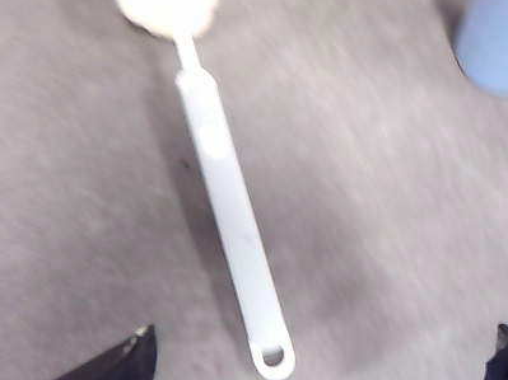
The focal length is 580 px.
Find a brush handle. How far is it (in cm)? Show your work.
Pixel: (269, 339)
Opposite edges: (193, 67), (279, 379)
Apparent span = √((279 − 193)² + (379 − 67)²) = 324 px
Physical span ≈ 17.1 cm
Distance = focal length × physical span / apparent span = 580 × 17.1 / 324 = 30.6 cm
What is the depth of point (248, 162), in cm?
31.8
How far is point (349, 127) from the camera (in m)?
0.338
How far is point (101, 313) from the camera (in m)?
0.275
